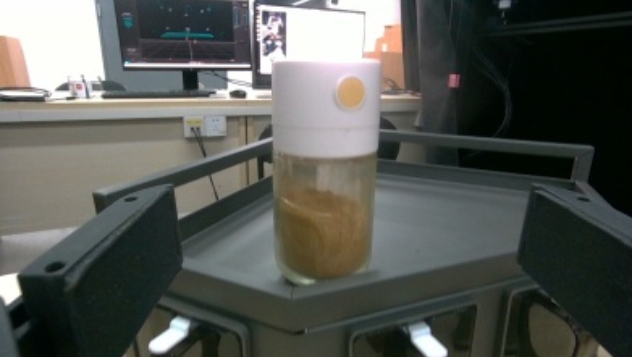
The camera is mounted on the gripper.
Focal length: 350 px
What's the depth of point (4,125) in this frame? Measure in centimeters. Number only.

123.5

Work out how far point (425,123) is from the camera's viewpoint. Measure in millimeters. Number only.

1605

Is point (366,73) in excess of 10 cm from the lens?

Yes

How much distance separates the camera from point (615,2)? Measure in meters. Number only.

1.074

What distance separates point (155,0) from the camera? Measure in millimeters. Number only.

1615

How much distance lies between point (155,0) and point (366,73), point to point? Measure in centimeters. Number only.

180.6

